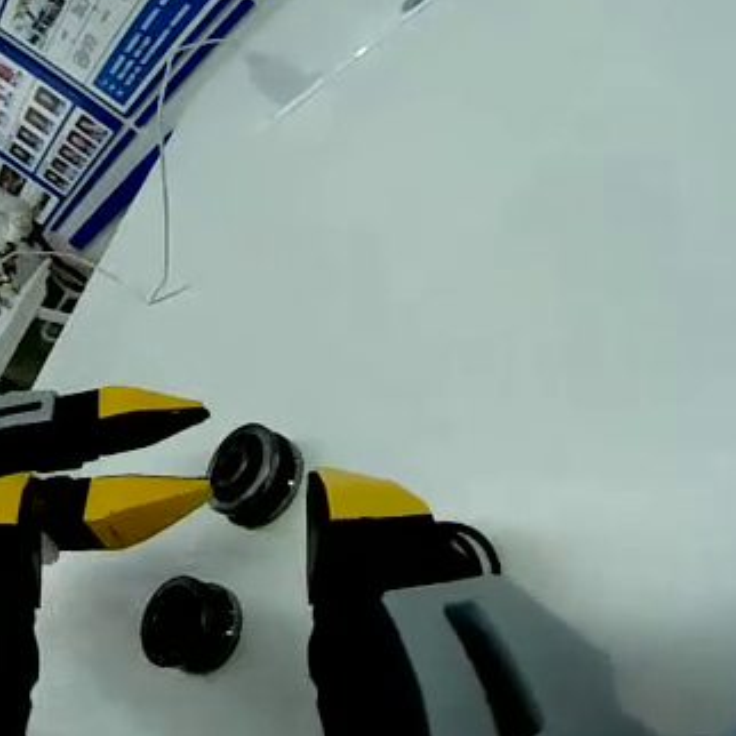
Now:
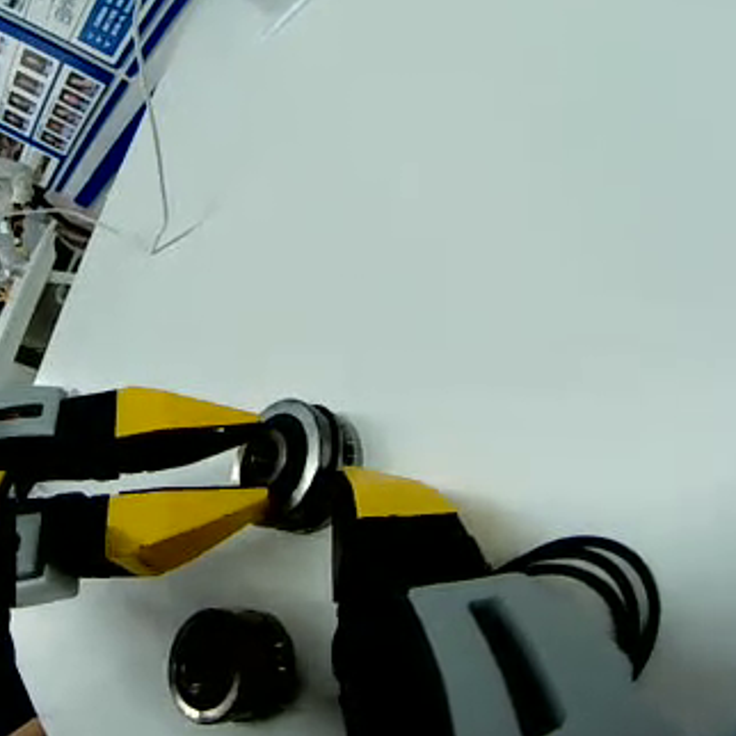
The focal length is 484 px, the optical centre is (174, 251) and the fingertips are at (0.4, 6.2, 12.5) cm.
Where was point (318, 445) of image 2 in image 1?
[271, 459]
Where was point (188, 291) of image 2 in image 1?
[179, 338]
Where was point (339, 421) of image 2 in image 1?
[291, 446]
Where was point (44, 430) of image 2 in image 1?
[43, 418]
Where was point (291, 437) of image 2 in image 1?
[252, 451]
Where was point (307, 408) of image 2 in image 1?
[268, 432]
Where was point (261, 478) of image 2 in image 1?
[224, 478]
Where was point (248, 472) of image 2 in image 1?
[215, 473]
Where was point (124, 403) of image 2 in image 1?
[105, 398]
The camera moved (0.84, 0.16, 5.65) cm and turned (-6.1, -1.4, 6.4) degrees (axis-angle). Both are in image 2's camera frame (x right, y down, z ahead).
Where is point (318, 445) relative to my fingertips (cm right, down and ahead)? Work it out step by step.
Same point in image 1: (271, 459)
Lens distortion: noticeable, but triangulation still works here
Without the rotation = (271, 459) rotated by (6.1, 1.4, -6.4) degrees = (299, 389)
Parallax in y = 389 − 445 = -56 px
Pixels from centre = 389 − 251 = 138 px
Depth = (focal length × move down − pixels from centre × move ahead) ÷ parallax = (484 × 0.16 − 138 × 5.65) ÷ (-56) = (77.44 − 779.7) ÷ (-56) = -702.26 ÷ (-56) = 12.5 cm
Right of the camera ≈ 4.1 cm
Down from the camera ≈ 5.5 cm
Offset = (right, down, depth) − fingertips = (4.1, 5.5, 12.5) − (0.4, 6.2, 12.5) = (3.7, -0.7, 0.0) cm
Between the fingers? maybe
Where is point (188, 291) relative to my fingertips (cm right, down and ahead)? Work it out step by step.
Same point in image 1: (179, 338)
Lens distortion: small
Without the rotation = (179, 338) rotated by (6.1, 1.4, -6.4) degrees = (197, 284)
Parallax in x = 197 − 188 = 9 px, too small to triangulate
Estimated depth ≈ 31.6 cm
Right of the camera = (x − centre x) × depth ÷ focal length = (188 − 174) × 31.6 ÷ 484 = 0.9 cm
Down from the camera = (y − centre y) × depth ÷ focal length = (291 − 251) × 31.6 ÷ 484 = 2.6 cm
Offset = (right, down, depth) − fingertips = (0.9, 2.6, 31.6) − (0.4, 6.2, 12.5) = (0.5, -3.6, 19.1) cm
Between the fingers? no
